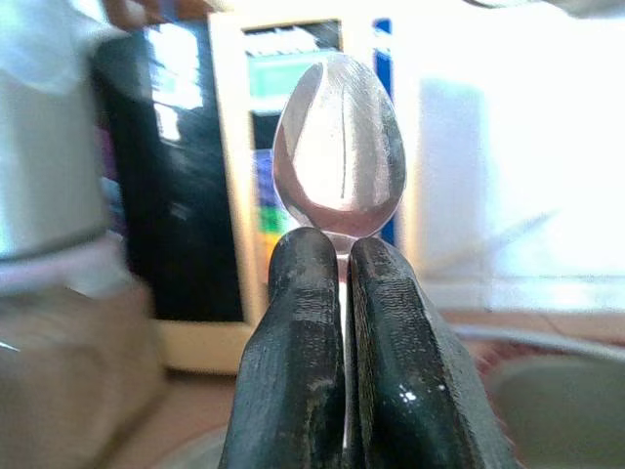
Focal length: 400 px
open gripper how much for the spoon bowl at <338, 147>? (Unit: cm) 4.5 centimetres
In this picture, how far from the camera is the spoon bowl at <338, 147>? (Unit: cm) 11.1 centimetres
